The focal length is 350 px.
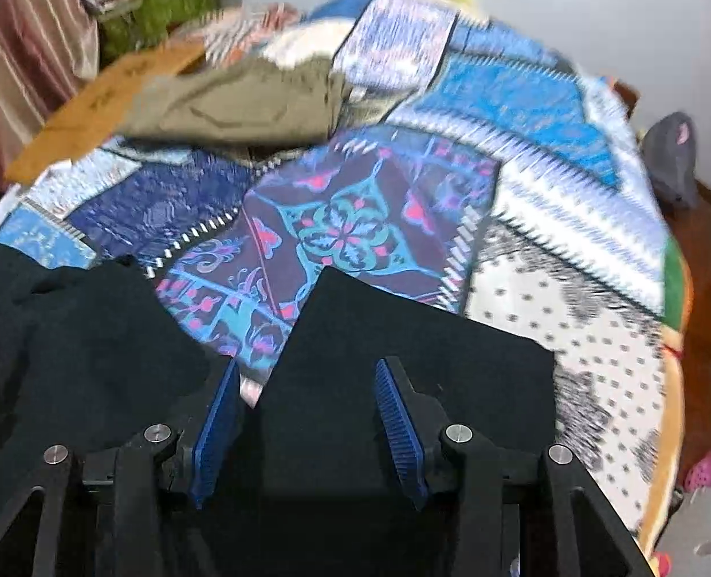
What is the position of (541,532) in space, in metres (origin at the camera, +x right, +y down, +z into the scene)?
(0.039, 0.048, 0.051)

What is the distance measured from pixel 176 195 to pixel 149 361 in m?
0.241

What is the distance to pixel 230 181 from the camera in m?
0.348

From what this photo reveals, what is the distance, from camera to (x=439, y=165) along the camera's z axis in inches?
11.83

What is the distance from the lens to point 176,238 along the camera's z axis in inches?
10.06

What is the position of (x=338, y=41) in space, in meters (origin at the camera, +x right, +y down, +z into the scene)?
(-0.014, -0.425, 0.505)

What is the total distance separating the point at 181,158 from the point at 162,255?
0.201 meters

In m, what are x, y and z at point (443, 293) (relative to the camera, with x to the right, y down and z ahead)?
(0.065, 0.004, 0.257)

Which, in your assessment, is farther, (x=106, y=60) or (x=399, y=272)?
(x=106, y=60)

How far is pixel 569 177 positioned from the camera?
30.8cm

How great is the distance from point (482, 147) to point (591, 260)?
15.1cm

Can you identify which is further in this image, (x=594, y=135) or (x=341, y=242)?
(x=594, y=135)

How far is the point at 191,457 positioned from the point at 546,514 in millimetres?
75

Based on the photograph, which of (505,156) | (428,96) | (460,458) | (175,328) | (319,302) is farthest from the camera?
(428,96)

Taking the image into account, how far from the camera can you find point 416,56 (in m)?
0.472

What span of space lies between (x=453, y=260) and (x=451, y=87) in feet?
0.971

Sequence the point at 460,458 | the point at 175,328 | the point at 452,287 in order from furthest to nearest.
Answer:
1. the point at 452,287
2. the point at 175,328
3. the point at 460,458

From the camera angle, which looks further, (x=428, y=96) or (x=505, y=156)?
(x=428, y=96)

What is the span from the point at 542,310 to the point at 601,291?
0.263 feet

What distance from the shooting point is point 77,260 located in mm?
273

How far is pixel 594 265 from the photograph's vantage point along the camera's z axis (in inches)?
11.12

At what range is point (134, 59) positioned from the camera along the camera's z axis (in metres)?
0.681

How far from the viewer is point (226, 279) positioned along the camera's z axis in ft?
0.686
